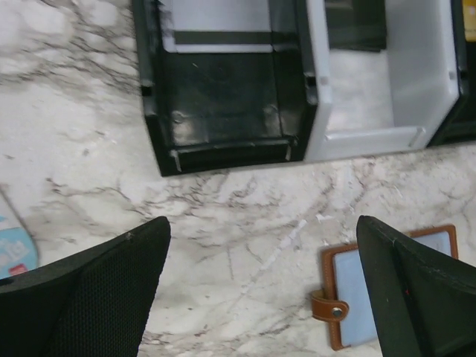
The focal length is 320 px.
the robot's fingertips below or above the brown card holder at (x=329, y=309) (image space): Above
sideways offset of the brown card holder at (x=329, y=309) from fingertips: Right by 5 centimeters
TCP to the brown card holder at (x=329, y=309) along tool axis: 2 centimeters
